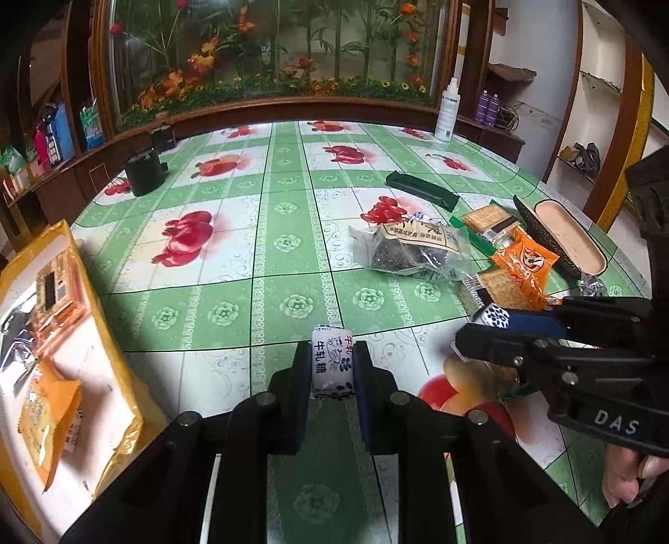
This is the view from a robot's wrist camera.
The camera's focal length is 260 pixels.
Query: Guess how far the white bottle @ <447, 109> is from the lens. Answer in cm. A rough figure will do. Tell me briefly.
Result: The range from the camera to the white bottle @ <447, 109> is 47 cm.
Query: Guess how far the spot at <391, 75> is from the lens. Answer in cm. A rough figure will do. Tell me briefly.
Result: The range from the camera to the spot at <391, 75> is 101 cm.
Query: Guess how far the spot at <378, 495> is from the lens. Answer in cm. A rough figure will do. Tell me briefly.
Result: The range from the camera to the spot at <378, 495> is 10 cm.
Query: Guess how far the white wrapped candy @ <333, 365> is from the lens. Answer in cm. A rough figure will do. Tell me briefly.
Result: The range from the camera to the white wrapped candy @ <333, 365> is 11 cm.
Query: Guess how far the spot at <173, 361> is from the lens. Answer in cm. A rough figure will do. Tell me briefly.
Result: The range from the camera to the spot at <173, 361> is 14 cm.
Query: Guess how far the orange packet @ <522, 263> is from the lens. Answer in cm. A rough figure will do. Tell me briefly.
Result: The range from the camera to the orange packet @ <522, 263> is 21 cm.
